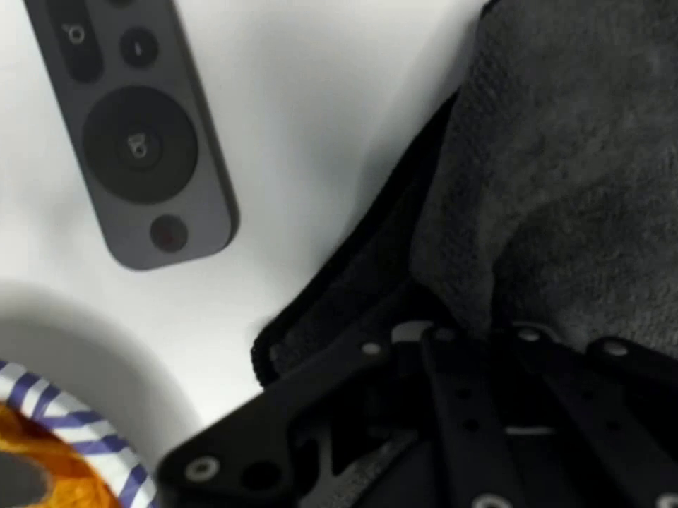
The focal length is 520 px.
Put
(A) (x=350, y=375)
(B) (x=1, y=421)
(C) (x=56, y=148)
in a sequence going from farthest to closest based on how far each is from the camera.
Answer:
(C) (x=56, y=148) → (B) (x=1, y=421) → (A) (x=350, y=375)

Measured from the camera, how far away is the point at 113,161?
0.573ft

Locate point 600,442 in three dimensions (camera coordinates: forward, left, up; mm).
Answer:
(83, -43, -31)

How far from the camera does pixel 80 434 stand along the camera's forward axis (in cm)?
16.0

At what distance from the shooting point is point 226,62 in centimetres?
17.2

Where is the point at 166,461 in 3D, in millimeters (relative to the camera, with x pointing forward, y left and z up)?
(87, 29, -35)

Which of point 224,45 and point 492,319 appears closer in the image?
point 492,319

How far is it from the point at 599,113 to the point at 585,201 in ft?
0.082

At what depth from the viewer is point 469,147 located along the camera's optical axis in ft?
0.451

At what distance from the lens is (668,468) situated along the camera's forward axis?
74 millimetres

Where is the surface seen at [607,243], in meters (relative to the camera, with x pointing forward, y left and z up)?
(0.149, -0.079, 0.003)

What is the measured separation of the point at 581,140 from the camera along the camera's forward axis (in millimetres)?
146

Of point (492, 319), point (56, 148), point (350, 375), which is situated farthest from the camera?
point (56, 148)

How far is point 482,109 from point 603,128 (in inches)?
1.51

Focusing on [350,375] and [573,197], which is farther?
[573,197]

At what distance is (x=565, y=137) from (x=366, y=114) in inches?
2.44

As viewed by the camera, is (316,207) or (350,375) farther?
(316,207)

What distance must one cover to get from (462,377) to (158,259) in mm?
119

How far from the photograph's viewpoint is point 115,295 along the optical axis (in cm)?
19.1

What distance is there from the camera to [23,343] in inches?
7.82

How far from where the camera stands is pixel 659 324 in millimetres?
152

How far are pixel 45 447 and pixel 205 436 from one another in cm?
10.2

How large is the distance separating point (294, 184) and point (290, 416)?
0.097 meters
